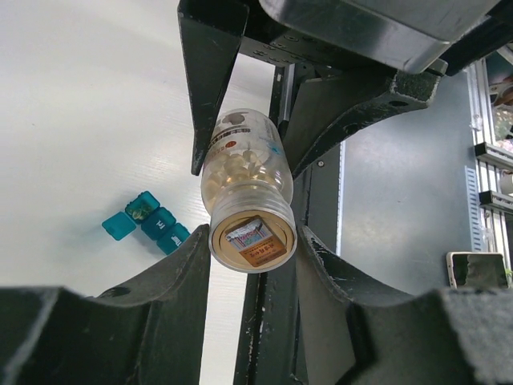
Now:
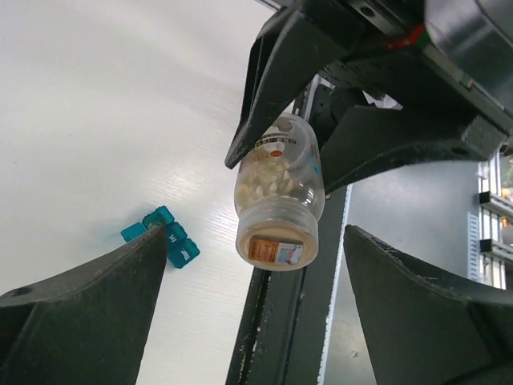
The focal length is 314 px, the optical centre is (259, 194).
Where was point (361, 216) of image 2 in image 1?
[357, 181]
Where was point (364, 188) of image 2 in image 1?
[358, 152]
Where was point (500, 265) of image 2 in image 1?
[500, 216]
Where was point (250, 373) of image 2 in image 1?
[260, 355]
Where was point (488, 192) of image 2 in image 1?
[484, 144]
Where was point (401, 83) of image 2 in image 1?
moved
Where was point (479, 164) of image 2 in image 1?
[472, 116]
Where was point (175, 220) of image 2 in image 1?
[160, 205]
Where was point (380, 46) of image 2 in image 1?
moved
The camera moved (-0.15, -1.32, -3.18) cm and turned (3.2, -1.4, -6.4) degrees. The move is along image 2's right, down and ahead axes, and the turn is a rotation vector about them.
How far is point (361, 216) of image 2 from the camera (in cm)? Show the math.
Match in image 1: (357, 181)
Lens distortion: small
Corrected for the turn = (357, 181) rotated by (-3.2, 1.4, 6.4) degrees = (365, 210)
Shift in y = 210 - 216 = -6 px, too small to triangulate
Depth: about 60.1 cm
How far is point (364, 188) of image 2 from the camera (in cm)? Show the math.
Match in image 1: (358, 152)
Lens distortion: small
Corrected for the turn = (358, 152) rotated by (-3.2, 1.4, 6.4) degrees = (369, 181)
Shift in y = 181 - 188 = -7 px, too small to triangulate
Depth: about 62.1 cm
